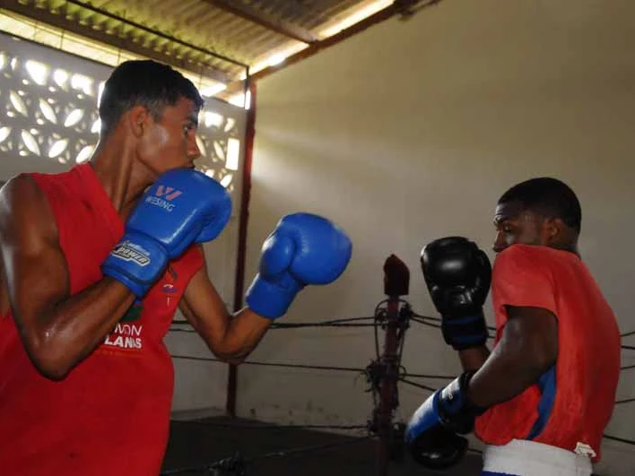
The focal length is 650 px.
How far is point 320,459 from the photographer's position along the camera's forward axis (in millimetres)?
4223

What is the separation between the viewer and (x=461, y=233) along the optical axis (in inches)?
180

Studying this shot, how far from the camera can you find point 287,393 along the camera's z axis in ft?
18.3

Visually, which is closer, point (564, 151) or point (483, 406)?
point (483, 406)

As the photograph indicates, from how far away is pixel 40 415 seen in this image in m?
0.96

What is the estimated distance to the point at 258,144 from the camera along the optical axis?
6.10m

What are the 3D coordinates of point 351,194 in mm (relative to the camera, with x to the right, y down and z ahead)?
(276, -353, 5325)

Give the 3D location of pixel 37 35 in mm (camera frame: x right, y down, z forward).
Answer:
(-2599, -1880, 6024)

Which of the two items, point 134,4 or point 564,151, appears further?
point 134,4

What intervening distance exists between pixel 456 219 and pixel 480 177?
0.33 metres

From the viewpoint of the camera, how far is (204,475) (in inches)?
142

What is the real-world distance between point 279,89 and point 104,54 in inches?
70.9

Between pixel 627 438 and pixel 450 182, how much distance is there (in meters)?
2.00

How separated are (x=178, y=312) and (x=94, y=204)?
4645 millimetres

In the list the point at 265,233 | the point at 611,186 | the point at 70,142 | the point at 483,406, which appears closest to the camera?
the point at 483,406

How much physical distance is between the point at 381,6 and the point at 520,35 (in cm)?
133

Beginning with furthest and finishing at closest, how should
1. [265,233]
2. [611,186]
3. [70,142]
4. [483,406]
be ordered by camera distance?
[265,233] > [70,142] > [611,186] > [483,406]

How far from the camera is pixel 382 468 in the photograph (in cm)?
259

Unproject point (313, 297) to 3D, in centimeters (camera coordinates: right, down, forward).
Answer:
(-3, 50, 553)

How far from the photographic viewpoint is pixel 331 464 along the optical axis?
13.3 ft

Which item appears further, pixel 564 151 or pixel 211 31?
pixel 211 31

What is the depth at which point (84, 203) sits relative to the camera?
3.50 ft

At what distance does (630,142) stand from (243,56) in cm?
359
